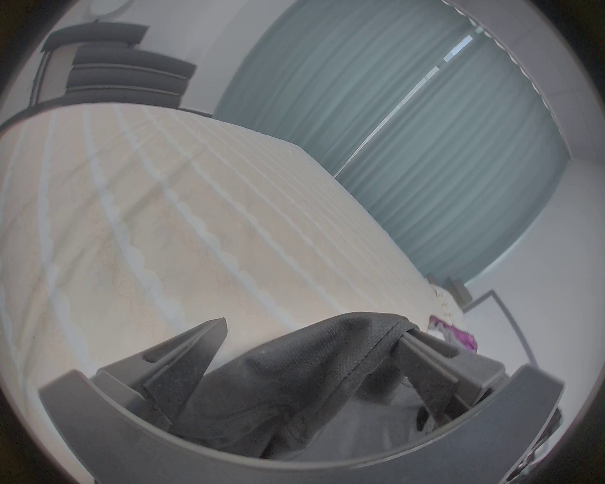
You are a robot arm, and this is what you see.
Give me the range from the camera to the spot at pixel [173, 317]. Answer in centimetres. 9.8
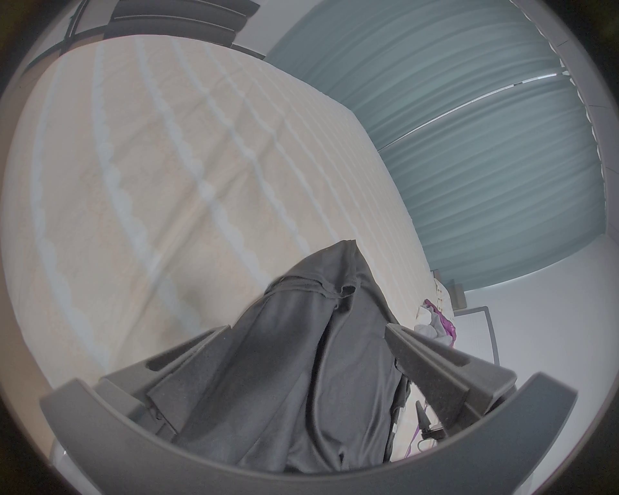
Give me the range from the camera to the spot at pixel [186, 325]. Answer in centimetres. 10.3
